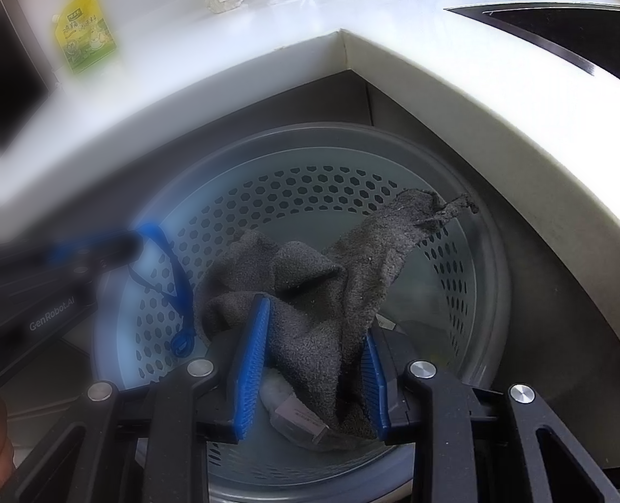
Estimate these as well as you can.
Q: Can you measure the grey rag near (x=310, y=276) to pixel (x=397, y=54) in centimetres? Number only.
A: 13.5
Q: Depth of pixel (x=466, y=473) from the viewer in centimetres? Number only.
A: 4.6
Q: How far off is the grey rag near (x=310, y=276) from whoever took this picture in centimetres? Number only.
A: 12.6
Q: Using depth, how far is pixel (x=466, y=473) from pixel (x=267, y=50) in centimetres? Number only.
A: 25.6
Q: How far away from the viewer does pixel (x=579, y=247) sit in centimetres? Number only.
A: 9.3
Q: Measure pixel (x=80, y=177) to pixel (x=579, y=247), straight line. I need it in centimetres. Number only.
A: 32.2
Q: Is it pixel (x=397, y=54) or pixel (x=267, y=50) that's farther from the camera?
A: pixel (x=267, y=50)
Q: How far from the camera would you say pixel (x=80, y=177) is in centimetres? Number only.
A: 22.3
